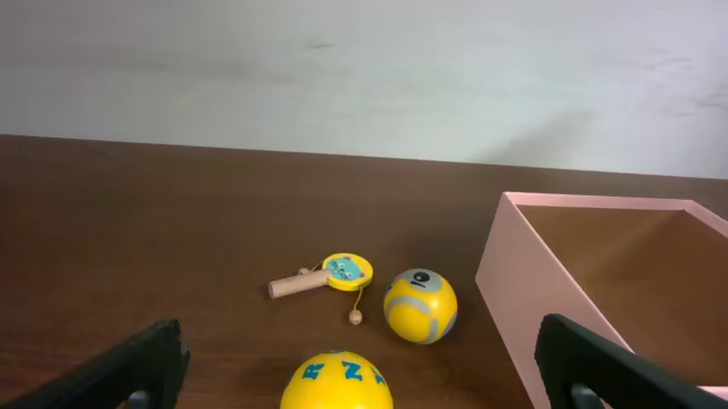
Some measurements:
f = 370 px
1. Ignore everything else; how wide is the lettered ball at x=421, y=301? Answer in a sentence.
The breadth of the lettered ball at x=421, y=301 is about 5.6 cm.
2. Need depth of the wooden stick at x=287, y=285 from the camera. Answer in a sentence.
The camera depth at the wooden stick at x=287, y=285 is 32.5 cm.
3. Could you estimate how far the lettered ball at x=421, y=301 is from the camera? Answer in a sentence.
The camera sees the lettered ball at x=421, y=301 at a depth of 27.3 cm.
